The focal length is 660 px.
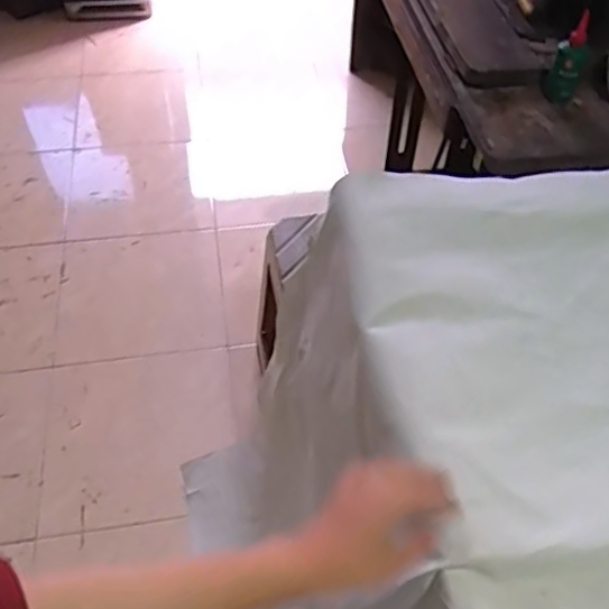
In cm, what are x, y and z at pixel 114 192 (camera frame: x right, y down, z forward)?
(-51.6, -30.5, 180.8)

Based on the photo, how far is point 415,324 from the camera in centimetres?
67.2

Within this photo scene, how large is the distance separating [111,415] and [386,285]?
908mm

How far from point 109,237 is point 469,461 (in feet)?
4.491

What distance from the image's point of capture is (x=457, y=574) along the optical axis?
508 mm

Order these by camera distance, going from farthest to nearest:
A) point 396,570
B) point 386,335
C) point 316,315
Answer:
1. point 316,315
2. point 386,335
3. point 396,570

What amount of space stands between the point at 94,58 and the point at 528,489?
2101 mm

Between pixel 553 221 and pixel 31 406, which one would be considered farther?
pixel 31 406

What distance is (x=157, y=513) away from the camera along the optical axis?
125.9cm

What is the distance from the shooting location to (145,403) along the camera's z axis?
1429 millimetres

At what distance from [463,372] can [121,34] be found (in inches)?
81.26

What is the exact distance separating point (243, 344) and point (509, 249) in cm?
86.5

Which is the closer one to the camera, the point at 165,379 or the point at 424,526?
the point at 424,526

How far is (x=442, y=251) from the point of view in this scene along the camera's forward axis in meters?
0.732

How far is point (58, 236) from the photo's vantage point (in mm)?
1719

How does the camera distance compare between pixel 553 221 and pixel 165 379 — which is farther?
pixel 165 379

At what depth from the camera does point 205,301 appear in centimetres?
159.7

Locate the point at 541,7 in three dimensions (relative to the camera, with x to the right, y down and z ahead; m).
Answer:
(0.356, -0.446, 0.986)

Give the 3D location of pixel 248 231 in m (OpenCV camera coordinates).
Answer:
(-0.147, -0.191, 1.730)

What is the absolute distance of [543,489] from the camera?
1.802 ft

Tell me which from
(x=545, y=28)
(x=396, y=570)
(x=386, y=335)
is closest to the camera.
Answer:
(x=396, y=570)

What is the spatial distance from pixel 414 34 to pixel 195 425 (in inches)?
33.90

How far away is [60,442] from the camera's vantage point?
53.88 inches
